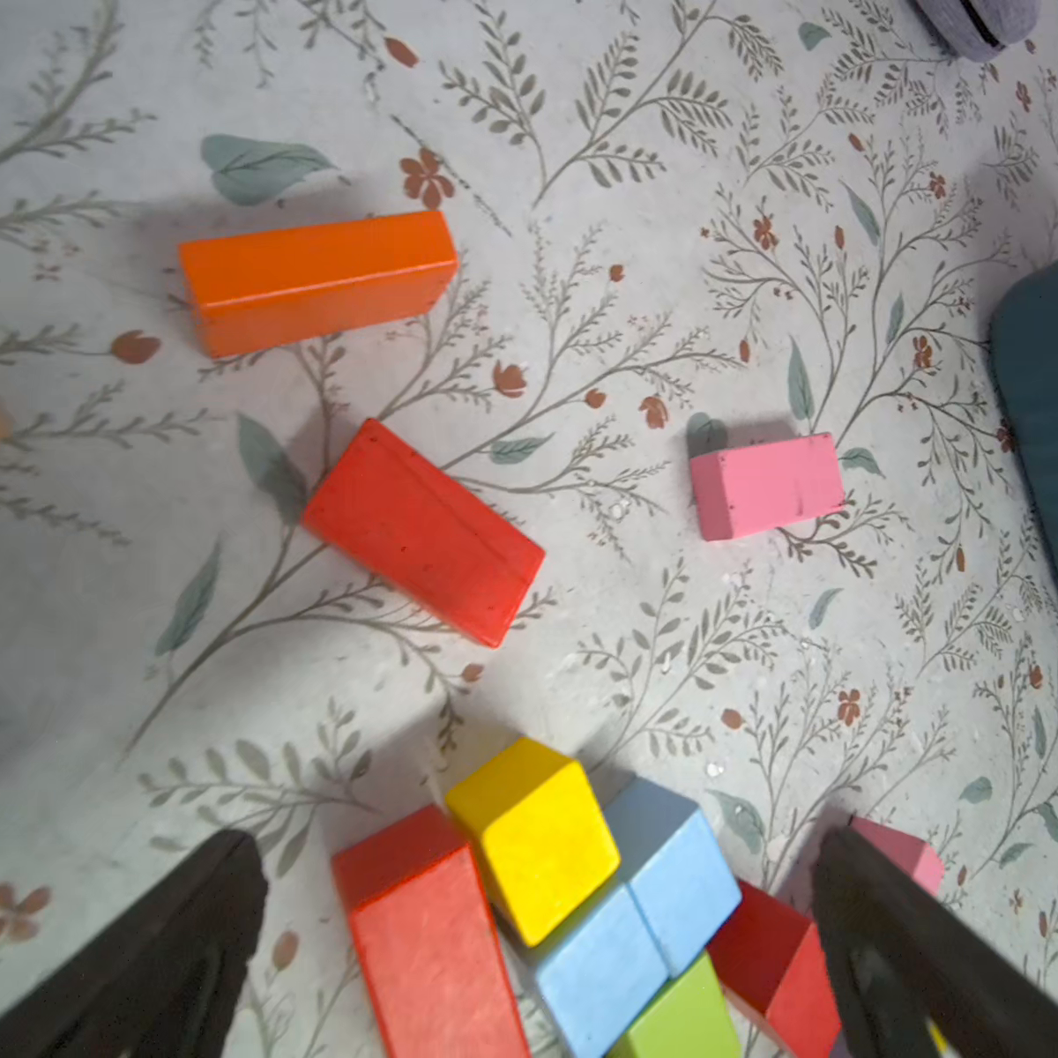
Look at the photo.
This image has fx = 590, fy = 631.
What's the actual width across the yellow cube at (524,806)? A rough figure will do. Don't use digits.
three centimetres
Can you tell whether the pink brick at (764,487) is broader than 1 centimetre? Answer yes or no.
yes
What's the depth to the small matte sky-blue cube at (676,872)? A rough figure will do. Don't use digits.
sixteen centimetres
